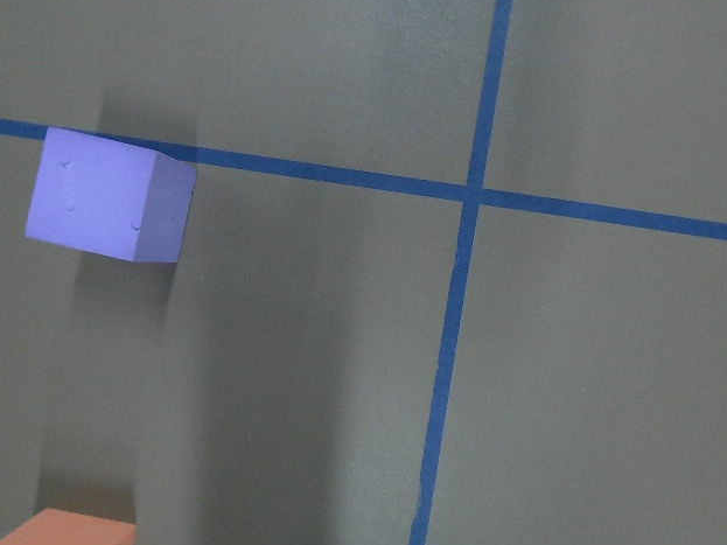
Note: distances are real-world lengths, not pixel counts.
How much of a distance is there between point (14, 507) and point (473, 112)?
1.272 ft

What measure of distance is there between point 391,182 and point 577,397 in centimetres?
17.6

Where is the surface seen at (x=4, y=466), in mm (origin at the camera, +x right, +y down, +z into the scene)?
(-233, 126, 348)

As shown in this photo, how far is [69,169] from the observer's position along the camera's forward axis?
0.28 metres

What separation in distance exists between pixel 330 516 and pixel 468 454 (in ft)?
0.31

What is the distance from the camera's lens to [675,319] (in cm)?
33.1

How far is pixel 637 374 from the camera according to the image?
1.090 feet

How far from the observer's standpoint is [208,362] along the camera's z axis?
0.34 m

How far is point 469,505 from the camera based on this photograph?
0.34m

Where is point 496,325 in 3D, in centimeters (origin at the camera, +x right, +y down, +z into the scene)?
(8.3, 3.3, 33.6)

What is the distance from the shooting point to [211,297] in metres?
0.34

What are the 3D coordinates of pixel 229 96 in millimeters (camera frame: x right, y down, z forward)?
(-85, -112, 341)

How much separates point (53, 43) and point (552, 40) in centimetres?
31.8

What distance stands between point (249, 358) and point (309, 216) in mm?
98

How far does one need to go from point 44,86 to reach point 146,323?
0.17 m

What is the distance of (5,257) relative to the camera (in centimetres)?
34.7

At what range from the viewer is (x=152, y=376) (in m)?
0.34

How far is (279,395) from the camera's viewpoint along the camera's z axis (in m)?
0.34
